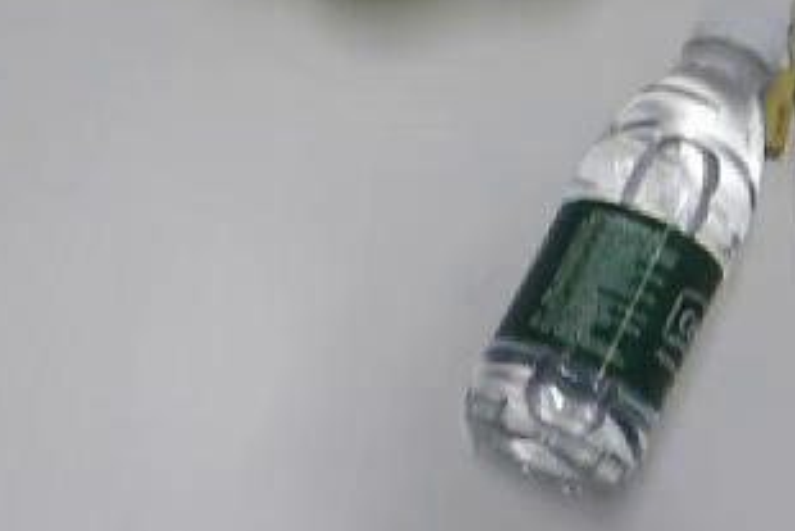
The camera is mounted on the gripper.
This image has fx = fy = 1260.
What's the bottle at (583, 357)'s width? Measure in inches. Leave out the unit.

2.1

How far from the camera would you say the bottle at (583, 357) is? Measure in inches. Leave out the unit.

14.8

